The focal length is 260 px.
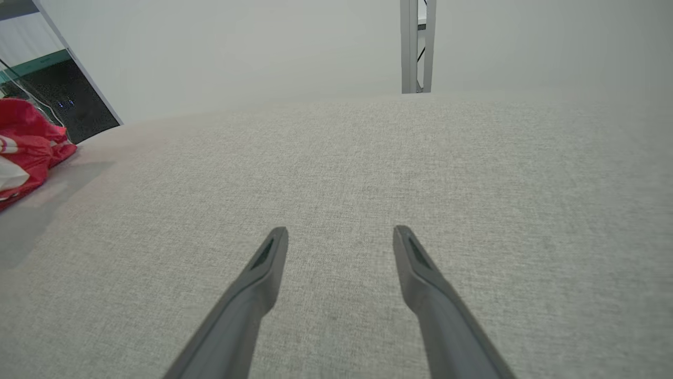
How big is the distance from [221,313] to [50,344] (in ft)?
0.594

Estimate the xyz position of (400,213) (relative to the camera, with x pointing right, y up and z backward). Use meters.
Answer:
(0.042, -0.017, -0.167)

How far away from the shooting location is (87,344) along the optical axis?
14.3 cm

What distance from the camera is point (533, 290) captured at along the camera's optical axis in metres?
0.120

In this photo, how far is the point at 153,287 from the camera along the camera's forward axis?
0.528 ft

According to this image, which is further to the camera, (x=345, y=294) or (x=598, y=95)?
(x=598, y=95)

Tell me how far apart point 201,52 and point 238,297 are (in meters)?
0.751

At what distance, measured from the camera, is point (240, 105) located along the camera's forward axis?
71.1cm

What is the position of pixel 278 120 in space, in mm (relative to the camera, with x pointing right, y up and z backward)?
(-70, 83, -321)

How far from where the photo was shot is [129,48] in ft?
2.241

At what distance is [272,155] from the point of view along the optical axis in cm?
25.2

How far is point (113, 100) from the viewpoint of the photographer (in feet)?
2.664

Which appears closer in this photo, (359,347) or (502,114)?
(359,347)

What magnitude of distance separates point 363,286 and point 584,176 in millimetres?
166

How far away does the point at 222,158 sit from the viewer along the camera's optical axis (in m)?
0.268

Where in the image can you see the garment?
(26, 147)

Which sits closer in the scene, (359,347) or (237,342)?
(237,342)

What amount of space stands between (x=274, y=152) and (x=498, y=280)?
207 millimetres
